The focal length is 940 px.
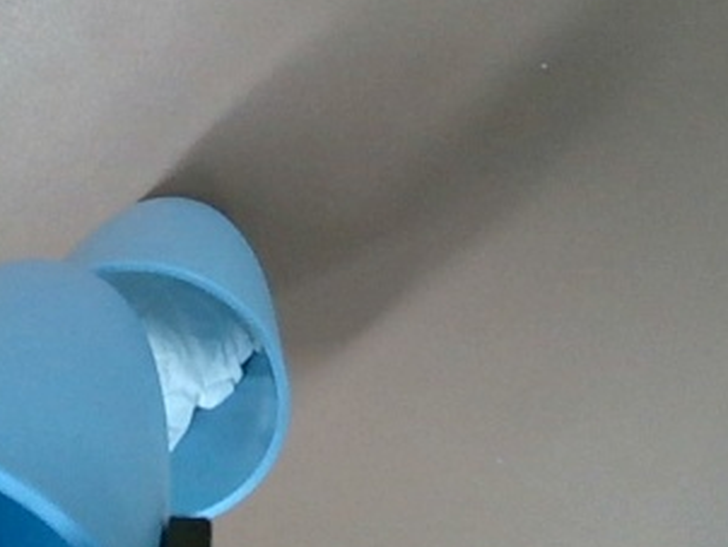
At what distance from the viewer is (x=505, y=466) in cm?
38.3

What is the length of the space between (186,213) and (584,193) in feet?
0.467

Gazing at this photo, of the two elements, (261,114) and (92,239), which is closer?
(92,239)

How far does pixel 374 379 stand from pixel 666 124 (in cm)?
13.8

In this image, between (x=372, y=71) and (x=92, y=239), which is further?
(x=372, y=71)

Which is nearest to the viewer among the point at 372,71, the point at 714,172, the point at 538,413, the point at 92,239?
the point at 92,239

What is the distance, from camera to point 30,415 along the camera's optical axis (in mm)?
128

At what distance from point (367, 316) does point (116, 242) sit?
0.415 feet

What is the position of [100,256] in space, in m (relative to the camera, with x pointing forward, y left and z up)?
(0.236, 0.069, 0.004)

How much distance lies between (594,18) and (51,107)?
18.8cm

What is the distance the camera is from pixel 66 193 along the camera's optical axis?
1.074 ft

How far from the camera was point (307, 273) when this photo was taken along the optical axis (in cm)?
34.7

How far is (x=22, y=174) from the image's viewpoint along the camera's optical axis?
32.3 centimetres

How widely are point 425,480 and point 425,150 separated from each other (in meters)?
0.134

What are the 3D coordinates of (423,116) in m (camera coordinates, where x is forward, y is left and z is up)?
(0.330, -0.020, 0.055)

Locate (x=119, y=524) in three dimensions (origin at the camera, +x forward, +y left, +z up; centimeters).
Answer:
(12.9, 3.4, -3.5)

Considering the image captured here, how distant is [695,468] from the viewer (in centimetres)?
39.0

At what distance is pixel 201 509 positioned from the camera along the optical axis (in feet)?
0.814

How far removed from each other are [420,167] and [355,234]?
34 millimetres

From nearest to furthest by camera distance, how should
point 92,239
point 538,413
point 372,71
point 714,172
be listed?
point 92,239 < point 372,71 < point 714,172 < point 538,413

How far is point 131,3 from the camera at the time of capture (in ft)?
1.005

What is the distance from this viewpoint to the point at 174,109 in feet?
1.052
